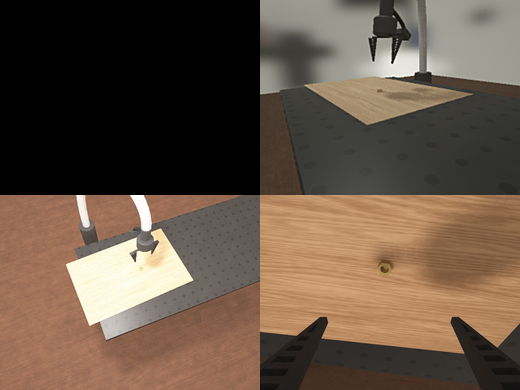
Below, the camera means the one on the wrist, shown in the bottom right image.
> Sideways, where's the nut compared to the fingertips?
7 millimeters left
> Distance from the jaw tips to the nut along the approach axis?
95 millimeters
